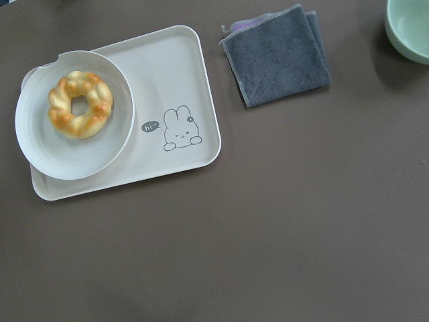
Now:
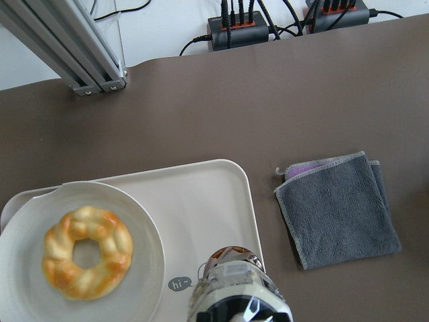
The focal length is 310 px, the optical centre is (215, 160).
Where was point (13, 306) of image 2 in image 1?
[33, 147]
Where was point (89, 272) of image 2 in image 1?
[81, 116]
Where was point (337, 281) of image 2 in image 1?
[277, 115]
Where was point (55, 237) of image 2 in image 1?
[55, 92]
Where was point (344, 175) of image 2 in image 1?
[282, 25]
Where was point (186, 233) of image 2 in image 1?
[153, 88]
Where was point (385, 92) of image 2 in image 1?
out of view
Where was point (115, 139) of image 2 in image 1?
[98, 23]
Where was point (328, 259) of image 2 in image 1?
[267, 95]
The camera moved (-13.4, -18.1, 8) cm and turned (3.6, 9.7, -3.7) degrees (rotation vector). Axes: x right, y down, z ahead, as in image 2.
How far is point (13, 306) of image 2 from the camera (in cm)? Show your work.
Same point in image 1: (33, 147)
Lens distortion: small
Without the rotation = (33, 147) rotated by (-3.6, -9.7, 3.7) degrees = (-45, 151)
Disparity in y = 151 - 306 = -155 px
Pixels from centre = 151 - 160 = -9 px
Depth = (focal length * move down - pixels from centre * move ahead) / disparity = (310 * (-18.1) - (-9) * 8) / (-155) = (-5611 - (-72)) / (-155) = -5539 / (-155) = 35.7 cm
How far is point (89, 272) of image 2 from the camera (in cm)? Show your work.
Same point in image 1: (81, 116)
Lens distortion: small
Without the rotation = (81, 116) rotated by (-3.6, -9.7, 3.7) degrees = (17, 122)
Disparity in y = 122 - 272 = -150 px
Pixels from centre = 122 - 160 = -38 px
Depth = (focal length * move down - pixels from centre * move ahead) / disparity = (310 * (-18.1) - (-38) * 8) / (-150) = (-5611 - (-304)) / (-150) = -5307 / (-150) = 35.4 cm
